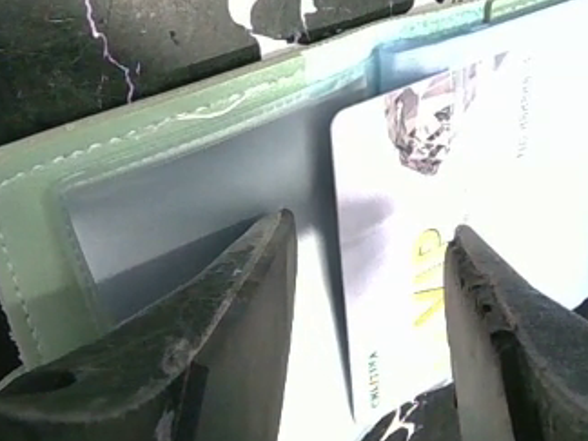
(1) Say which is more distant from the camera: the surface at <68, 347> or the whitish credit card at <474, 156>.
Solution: The whitish credit card at <474, 156>
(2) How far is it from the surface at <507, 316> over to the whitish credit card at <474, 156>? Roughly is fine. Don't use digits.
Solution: Eight centimetres
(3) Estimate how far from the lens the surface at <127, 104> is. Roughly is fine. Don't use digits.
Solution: Thirteen centimetres
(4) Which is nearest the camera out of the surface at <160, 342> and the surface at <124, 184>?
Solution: The surface at <160, 342>
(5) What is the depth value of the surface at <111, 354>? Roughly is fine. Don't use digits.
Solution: Nine centimetres
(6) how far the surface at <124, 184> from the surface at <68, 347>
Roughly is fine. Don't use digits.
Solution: Three centimetres
